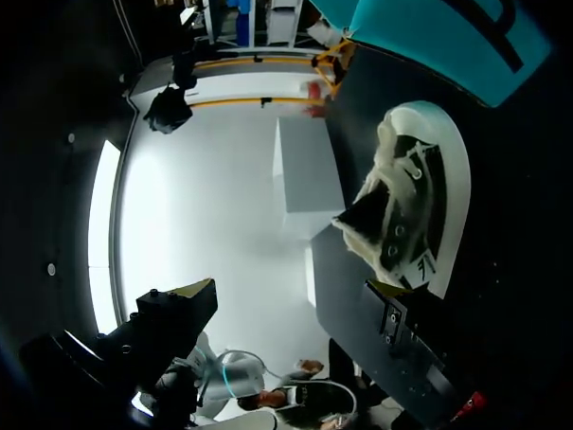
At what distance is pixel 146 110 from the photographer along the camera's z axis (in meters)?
1.91

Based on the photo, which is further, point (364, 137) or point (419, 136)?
point (364, 137)

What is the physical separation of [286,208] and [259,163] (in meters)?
1.50

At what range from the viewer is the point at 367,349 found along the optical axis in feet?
1.10

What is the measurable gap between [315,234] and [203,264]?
125.1 centimetres

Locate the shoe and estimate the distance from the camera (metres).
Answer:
[419, 200], 0.147 metres

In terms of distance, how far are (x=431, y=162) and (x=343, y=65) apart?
2.25m

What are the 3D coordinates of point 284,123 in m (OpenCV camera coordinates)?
(-0.006, -0.255, 0.520)

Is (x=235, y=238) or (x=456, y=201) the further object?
(x=235, y=238)

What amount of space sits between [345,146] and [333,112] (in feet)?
0.40

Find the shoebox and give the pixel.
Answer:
[442, 31]

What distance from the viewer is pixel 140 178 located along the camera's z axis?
5.575 ft

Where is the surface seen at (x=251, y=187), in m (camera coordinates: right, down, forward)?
(-0.317, -0.252, 1.784)

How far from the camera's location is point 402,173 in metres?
0.15

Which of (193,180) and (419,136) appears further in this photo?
(193,180)

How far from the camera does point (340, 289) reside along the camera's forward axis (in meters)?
0.51

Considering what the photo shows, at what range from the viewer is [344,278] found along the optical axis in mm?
482

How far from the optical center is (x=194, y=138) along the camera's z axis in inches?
72.98

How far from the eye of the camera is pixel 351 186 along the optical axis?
0.42m
